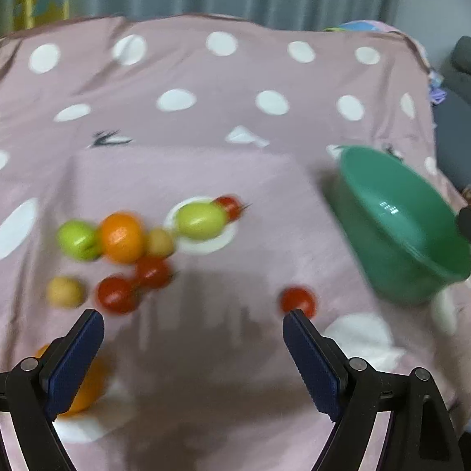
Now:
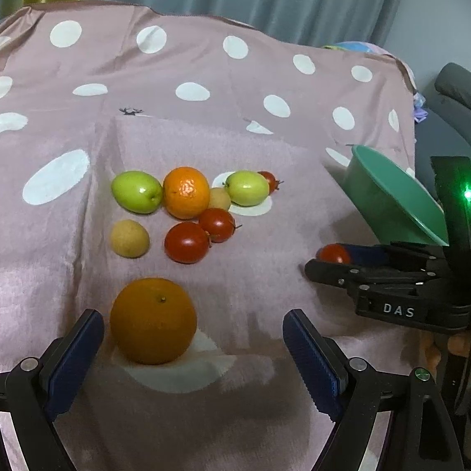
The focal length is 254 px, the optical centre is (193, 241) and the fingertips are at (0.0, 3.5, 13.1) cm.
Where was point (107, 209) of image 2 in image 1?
[50, 261]
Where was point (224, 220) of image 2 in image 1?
[159, 267]
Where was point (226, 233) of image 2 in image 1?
[161, 281]
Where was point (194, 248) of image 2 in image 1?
[121, 301]
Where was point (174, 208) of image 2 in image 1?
[112, 255]
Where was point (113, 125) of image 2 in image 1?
[68, 165]
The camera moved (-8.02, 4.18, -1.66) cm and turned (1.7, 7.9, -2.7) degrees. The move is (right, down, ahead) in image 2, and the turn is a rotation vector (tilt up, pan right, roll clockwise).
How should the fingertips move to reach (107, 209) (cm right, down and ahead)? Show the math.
Match in image 1: (50, 261)
Lens distortion: too large to triangulate
Depth ≈ 19.3 cm
Right of the camera ≈ -6.9 cm
Down from the camera ≈ -2.6 cm
Offset = (right, down, depth) − fingertips = (-6.9, -2.6, 19.3) − (0.0, 3.5, 13.1) = (-6.9, -6.1, 6.2) cm
Would the fingertips close on that exact spot? no
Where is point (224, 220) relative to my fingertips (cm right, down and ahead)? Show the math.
Match in image 1: (159, 267)
Lens distortion: small
Corrected for the turn = (159, 267) rotated by (-1.7, -7.9, 2.7) degrees = (121, 273)
Parallax in x = 121 − 224 = -103 px
Pixels from centre = 121 − 193 = -72 px
Depth = (focal length × move right − pixels from centre × move ahead) / parallax = (254 × (-8.02) − (-72) × (-1.66)) / (-103) = (-2037.08 − 119.52) / (-103) = -2156.6 / (-103) = 20.9 cm
Right of the camera = (x − centre x) × depth / focal length = (224 − 193) × 20.9 / 254 = 2.6 cm
Down from the camera = (y − centre y) × depth / focal length = (220 − 241) × 20.9 / 254 = -1.7 cm
Offset = (right, down, depth) − fingertips = (2.6, -1.7, 20.9) − (0.0, 3.5, 13.1) = (2.6, -5.2, 7.8) cm
Would the fingertips close on that exact spot? no
